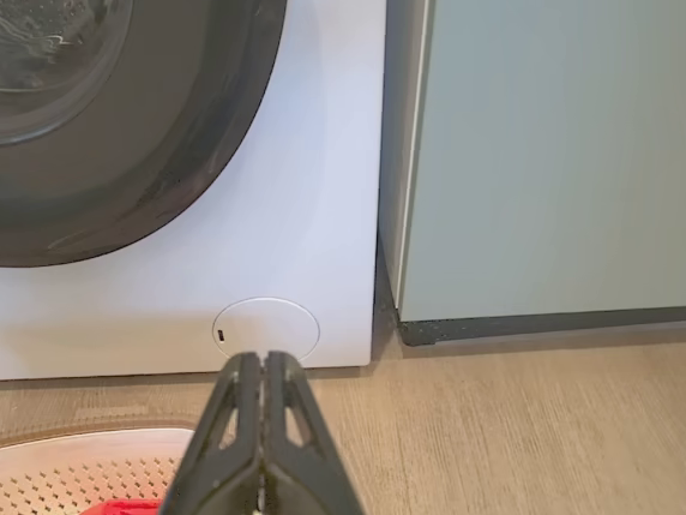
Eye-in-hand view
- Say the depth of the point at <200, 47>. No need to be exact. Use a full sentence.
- The camera is separated from the point at <200, 47> by 0.38 metres.
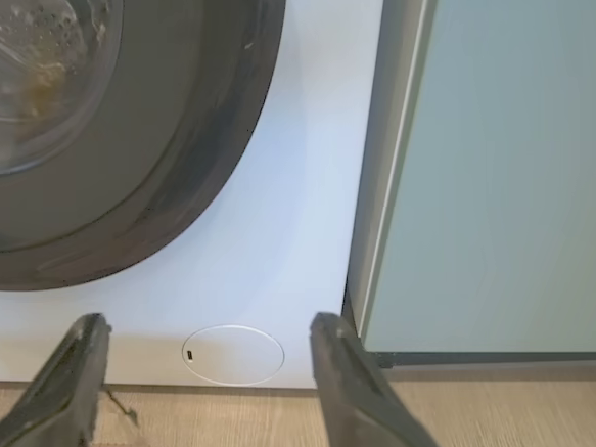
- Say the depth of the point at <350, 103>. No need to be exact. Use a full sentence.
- The camera is separated from the point at <350, 103> by 0.37 metres.
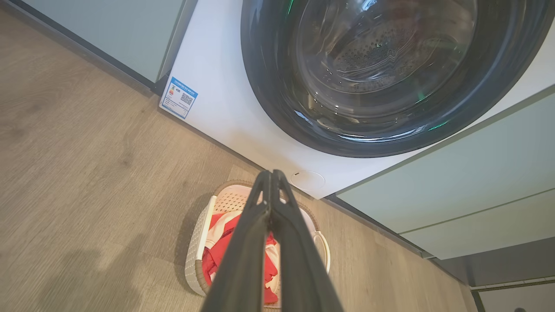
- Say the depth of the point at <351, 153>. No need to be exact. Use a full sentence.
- The camera is separated from the point at <351, 153> by 0.51 metres.
